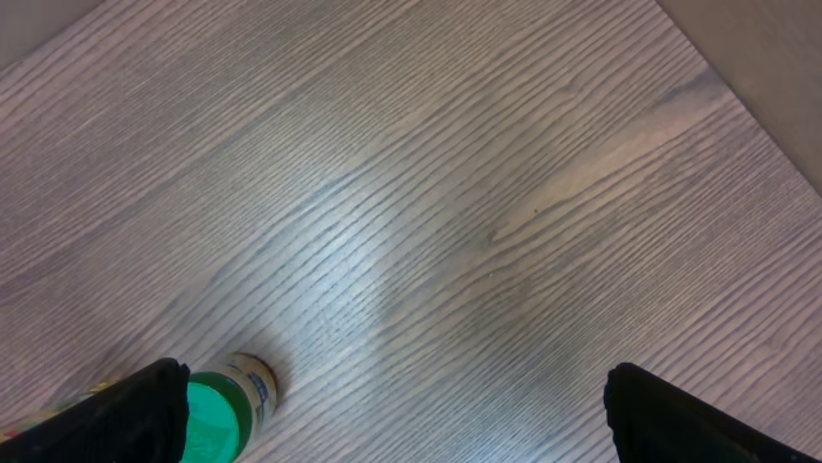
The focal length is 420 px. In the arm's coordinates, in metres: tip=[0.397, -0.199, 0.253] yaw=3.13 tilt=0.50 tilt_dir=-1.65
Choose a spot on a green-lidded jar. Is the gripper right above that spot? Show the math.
Green-lidded jar: pixel (233, 390)
Where the gripper would land: (396, 293)
Offset right in the picture ≈ -0.108 m
Offset up in the picture ≈ -0.059 m
Picture right, in the arm's axes = (cos(yaw), sin(yaw)) = (cos(3.13), sin(3.13)) = (-1.000, 0.012)
Picture up, in the arm's axes = (-sin(yaw), cos(yaw)) = (-0.012, -1.000)
Move = offset right · picture right + offset up · picture up = -0.108 · (-1.000, 0.012) + (-0.059) · (-0.012, -1.000) = (0.109, 0.058) m
New position = tip + move = (0.397, -0.199) + (0.109, 0.058) = (0.506, -0.141) m
Length of the move = √(0.109² + 0.058²) = 0.123 m
Lined up (within 0.02 m)? 0.123 ≥ 0.02, so no
